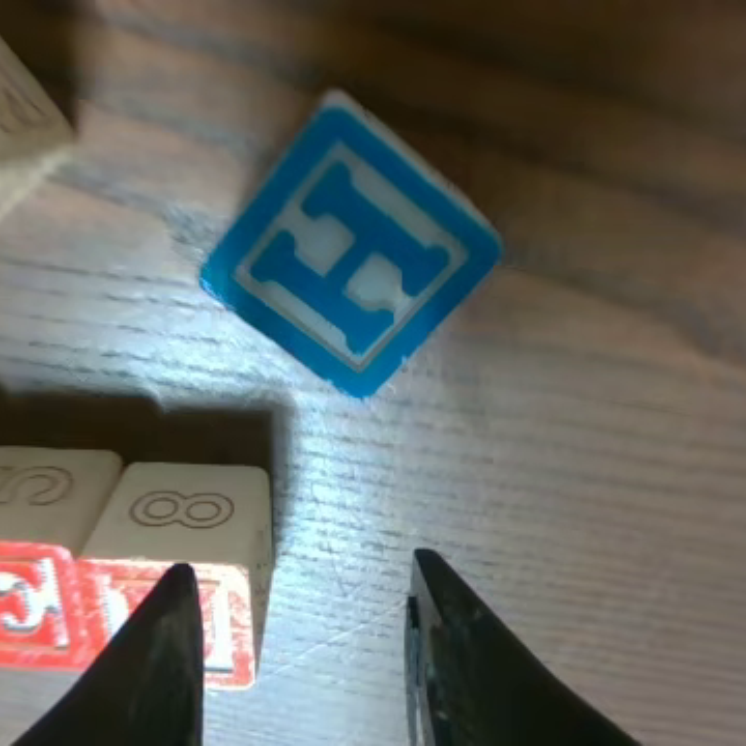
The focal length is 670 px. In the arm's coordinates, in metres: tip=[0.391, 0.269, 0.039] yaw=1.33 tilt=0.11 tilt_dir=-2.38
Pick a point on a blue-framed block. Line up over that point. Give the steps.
Blue-framed block: pixel (351, 224)
Where the gripper would land: (309, 460)
Error right in the picture ~ 0.008 m
Error up in the picture ~ 0.052 m
Picture right, in the arm's axes = (cos(yaw), sin(yaw)) = (cos(1.33), sin(1.33)) = (0.238, 0.971)
Picture up, in the arm's axes = (-sin(yaw), cos(yaw)) = (-0.971, 0.238)
Move = error right * picture right + error up * picture up = 0.008 * (0.238, 0.971) + 0.052 * (-0.971, 0.238) = (-0.049, 0.020) m
Goal = tip + move = (0.391, 0.269) + (-0.049, 0.020) = (0.342, 0.289) m
Length of the move = sqrt((-0.049)**2 + 0.020**2) = 0.053 m
Lined up before moving (within 0.02 m)? 0.053 >= 0.02, so no
